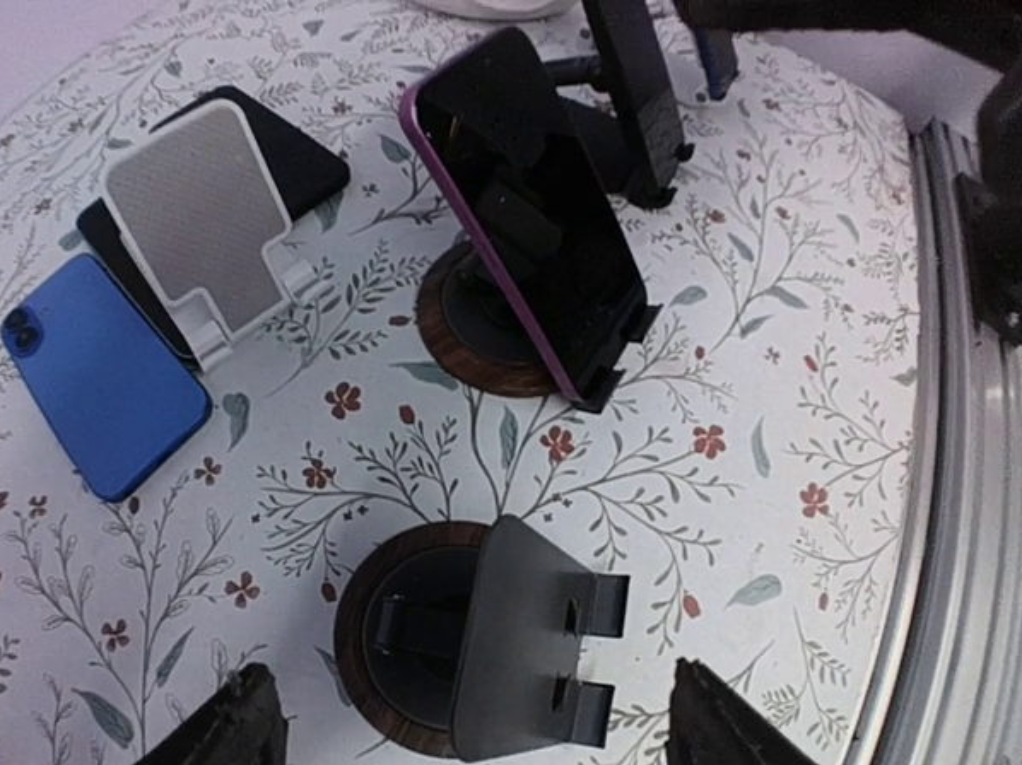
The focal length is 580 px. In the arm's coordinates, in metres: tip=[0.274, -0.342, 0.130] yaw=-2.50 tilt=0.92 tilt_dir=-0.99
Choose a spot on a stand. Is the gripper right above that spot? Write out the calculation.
Stand: pixel (446, 627)
Spot straight below the gripper: (464, 691)
Offset right in the image ≈ -0.002 m
Offset up in the image ≈ 0.020 m
Image right, in the arm's axes = (cos(yaw), sin(yaw)) = (cos(-2.50), sin(-2.50)) = (-0.801, -0.598)
Image up, in the arm's axes = (-sin(yaw), cos(yaw)) = (0.598, -0.801)
Move = offset right × image right + offset up × image up = -0.002 × (-0.801, -0.598) + 0.020 × (0.598, -0.801) = (0.014, -0.015) m
Goal = tip + move = (0.274, -0.342) + (0.014, -0.015) = (0.288, -0.357) m
Length of the move = √(0.014² + (-0.015)²) = 0.021 m
Lined up (within 0.02 m)? 0.021 ≥ 0.02, so no
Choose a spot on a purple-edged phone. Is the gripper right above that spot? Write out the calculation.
Purple-edged phone: pixel (491, 132)
Spot straight below the gripper: (464, 691)
Offset right in the image ≈ 0.008 m
Offset up in the image ≈ 0.168 m
Image right, in the arm's axes = (cos(yaw), sin(yaw)) = (cos(-2.50), sin(-2.50)) = (-0.801, -0.598)
Image up, in the arm's axes = (-sin(yaw), cos(yaw)) = (0.598, -0.801)
Move = offset right × image right + offset up × image up = 0.008 × (-0.801, -0.598) + 0.168 × (0.598, -0.801) = (0.094, -0.139) m
Goal = tip + move = (0.274, -0.342) + (0.094, -0.139) = (0.368, -0.481) m
Length of the move = √(0.094² + (-0.139)²) = 0.168 m
Lined up (within 0.02 m)? 0.168 ≥ 0.02, so no
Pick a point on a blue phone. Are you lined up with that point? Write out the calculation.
Blue phone: pixel (120, 402)
Spot straight below the gripper: (464, 691)
Offset right in the image ≈ -0.156 m
Offset up in the image ≈ 0.113 m
Image right, in the arm's axes = (cos(yaw), sin(yaw)) = (cos(-2.50), sin(-2.50)) = (-0.801, -0.598)
Image up, in the arm's axes = (-sin(yaw), cos(yaw)) = (0.598, -0.801)
Move = offset right × image right + offset up × image up = -0.156 × (-0.801, -0.598) + 0.113 × (0.598, -0.801) = (0.193, 0.003) m
Goal = tip + move = (0.274, -0.342) + (0.193, 0.003) = (0.467, -0.339) m
Length of the move = √(0.193² + 0.003²) = 0.193 m
Lined up (within 0.02 m)? 0.193 ≥ 0.02, so no
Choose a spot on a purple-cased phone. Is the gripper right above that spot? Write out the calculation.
Purple-cased phone: pixel (407, 106)
Spot straight below the gripper: (464, 691)
Offset right in the image ≈ -0.020 m
Offset up in the image ≈ 0.157 m
Image right, in the arm's axes = (cos(yaw), sin(yaw)) = (cos(-2.50), sin(-2.50)) = (-0.801, -0.598)
Image up, in the arm's axes = (-sin(yaw), cos(yaw)) = (0.598, -0.801)
Move = offset right × image right + offset up × image up = -0.020 × (-0.801, -0.598) + 0.157 × (0.598, -0.801) = (0.110, -0.114) m
Goal = tip + move = (0.274, -0.342) + (0.110, -0.114) = (0.384, -0.456) m
Length of the move = √(0.110² + (-0.114)²) = 0.158 m
Lined up (within 0.02 m)? 0.158 ≥ 0.02, so no
